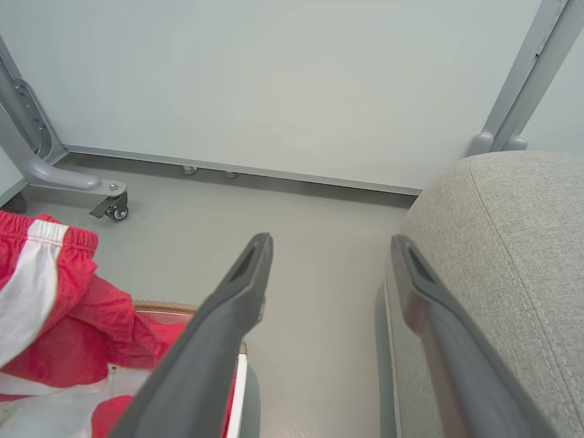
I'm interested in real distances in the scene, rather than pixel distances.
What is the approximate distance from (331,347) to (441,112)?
48.0 cm

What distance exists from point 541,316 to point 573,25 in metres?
0.522

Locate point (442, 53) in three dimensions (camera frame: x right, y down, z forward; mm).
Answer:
(257, -283, 482)

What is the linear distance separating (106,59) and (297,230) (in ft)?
1.677

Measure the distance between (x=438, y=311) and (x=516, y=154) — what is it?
336 millimetres

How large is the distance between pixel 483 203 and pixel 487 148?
383 millimetres

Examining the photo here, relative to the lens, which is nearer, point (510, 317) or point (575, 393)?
point (575, 393)

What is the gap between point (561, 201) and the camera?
23.6cm

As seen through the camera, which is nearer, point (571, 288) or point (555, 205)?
point (571, 288)

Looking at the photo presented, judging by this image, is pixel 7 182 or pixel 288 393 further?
pixel 7 182

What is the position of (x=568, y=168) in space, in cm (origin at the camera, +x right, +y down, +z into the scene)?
(27.7, -5.1, 26.8)

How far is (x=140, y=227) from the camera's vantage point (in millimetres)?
692

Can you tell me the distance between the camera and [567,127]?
0.515m

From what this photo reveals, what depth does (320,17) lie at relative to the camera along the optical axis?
48.5cm

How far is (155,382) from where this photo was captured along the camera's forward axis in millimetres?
62

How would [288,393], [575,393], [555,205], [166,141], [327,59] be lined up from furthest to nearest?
[166,141] → [327,59] → [288,393] → [555,205] → [575,393]

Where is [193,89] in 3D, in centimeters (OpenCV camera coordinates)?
(-19.6, -26.0, 61.3)

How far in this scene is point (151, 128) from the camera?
695 mm

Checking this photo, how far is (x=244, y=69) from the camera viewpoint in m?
0.568

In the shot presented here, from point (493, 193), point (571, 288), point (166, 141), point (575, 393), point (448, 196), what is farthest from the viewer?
point (166, 141)

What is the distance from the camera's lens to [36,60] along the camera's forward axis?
24.62 inches

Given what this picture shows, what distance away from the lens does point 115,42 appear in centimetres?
57.3

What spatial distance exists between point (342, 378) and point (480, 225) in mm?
333
